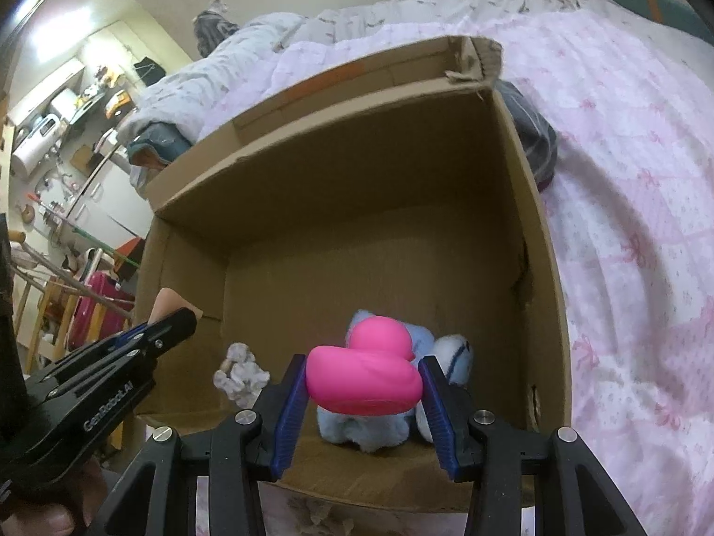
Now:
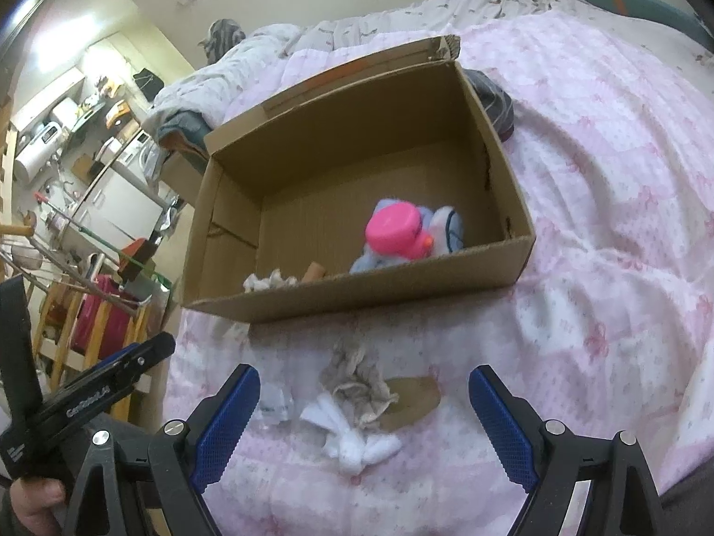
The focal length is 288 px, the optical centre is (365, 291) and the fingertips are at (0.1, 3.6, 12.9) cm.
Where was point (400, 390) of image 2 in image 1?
out of view
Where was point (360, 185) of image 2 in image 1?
[350, 256]
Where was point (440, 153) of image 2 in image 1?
[459, 220]
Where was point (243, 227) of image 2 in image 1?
[202, 297]
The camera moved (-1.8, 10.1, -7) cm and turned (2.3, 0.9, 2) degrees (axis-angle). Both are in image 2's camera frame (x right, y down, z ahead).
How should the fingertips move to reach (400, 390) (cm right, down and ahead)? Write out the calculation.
Same point in image 1: out of view, so can't triangulate
Depth by eye ≈ 19.5 cm
Right of the camera ≈ 2.5 cm
Down from the camera ≈ 7.0 cm
From the fingertips = (right, down, depth) − fingertips = (2.5, 7.0, 19.5) − (0.1, 3.6, 12.9) = (2.4, 3.4, 6.6) cm
Between the fingers? no
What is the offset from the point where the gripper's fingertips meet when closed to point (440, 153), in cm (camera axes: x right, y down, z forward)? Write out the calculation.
Same point in image 1: (459, 220)
Lens distortion: too large to triangulate
Depth by eye ≈ 27.9 cm
Right of the camera ≈ 8.1 cm
Down from the camera ≈ -14.9 cm
From the fingertips = (right, down, depth) − fingertips = (8.1, -14.9, 27.9) − (0.1, 3.6, 12.9) = (8.0, -18.5, 15.0) cm
Between the fingers? no
